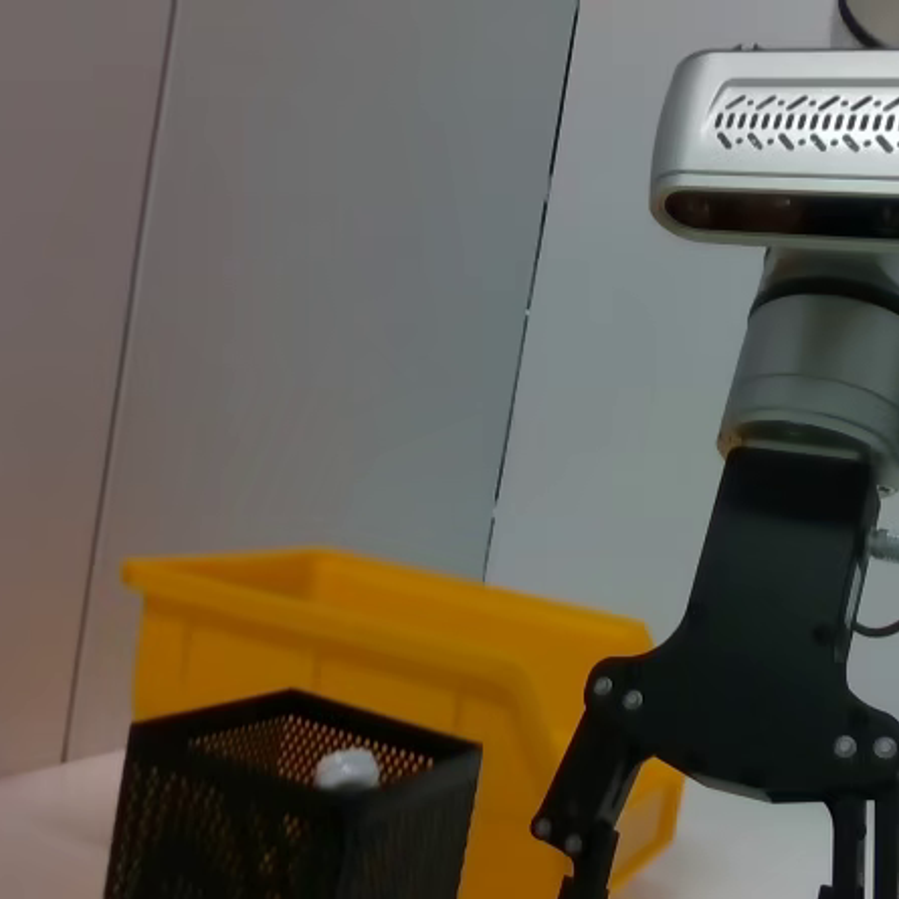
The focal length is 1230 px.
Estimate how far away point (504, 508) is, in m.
0.979
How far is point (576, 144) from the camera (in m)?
0.950
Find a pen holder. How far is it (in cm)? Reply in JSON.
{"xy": [241, 867], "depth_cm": 31.5}
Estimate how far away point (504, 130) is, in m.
0.882
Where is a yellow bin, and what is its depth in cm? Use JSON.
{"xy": [461, 657], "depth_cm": 45.5}
